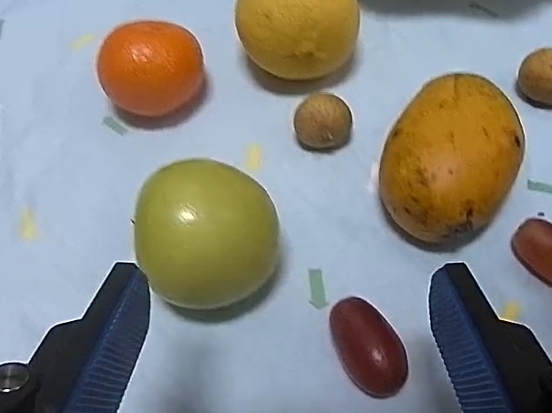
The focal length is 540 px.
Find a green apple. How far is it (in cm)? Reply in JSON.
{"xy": [206, 233], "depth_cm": 15.1}
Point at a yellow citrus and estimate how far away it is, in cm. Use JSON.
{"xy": [297, 13], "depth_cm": 21.2}
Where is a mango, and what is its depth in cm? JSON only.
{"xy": [450, 157], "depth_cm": 17.0}
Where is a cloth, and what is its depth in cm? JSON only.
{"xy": [11, 80], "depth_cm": 26.0}
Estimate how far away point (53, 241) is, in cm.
19.7
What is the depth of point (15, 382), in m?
0.071
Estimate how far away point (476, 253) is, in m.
0.182
